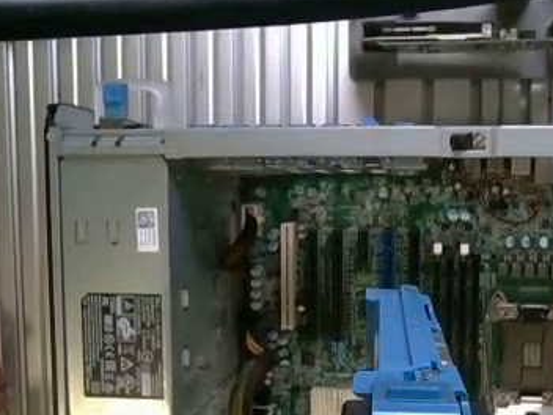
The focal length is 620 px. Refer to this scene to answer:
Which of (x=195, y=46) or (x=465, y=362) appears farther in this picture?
(x=195, y=46)

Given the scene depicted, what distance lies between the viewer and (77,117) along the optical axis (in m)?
0.407

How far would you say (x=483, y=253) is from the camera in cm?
47.5

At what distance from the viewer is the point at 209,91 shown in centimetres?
54.1

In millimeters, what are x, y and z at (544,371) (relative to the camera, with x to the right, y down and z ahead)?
(215, 132, 466)

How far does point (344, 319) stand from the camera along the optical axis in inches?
19.73

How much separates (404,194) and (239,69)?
17.4 cm

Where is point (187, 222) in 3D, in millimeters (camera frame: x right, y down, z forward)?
(-55, 10, 407)

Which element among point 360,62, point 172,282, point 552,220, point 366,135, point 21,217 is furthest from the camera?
point 21,217

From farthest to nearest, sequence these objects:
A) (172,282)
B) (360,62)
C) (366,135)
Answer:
(360,62)
(172,282)
(366,135)

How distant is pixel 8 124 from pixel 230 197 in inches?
8.81

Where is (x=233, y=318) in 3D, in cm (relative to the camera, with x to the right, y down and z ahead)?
(-3.4, 8.9, 49.9)

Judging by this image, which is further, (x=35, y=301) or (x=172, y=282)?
(x=35, y=301)

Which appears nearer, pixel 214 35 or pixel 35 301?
pixel 214 35

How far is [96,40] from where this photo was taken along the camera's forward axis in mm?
563

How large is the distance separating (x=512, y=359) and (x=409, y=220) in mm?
140

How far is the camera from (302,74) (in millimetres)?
524

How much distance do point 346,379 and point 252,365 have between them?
0.101 meters

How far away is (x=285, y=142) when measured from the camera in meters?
0.356

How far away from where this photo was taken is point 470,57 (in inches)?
19.43

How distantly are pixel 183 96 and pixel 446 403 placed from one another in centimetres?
46.0

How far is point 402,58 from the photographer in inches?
19.80

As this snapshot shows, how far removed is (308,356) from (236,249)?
0.122 meters
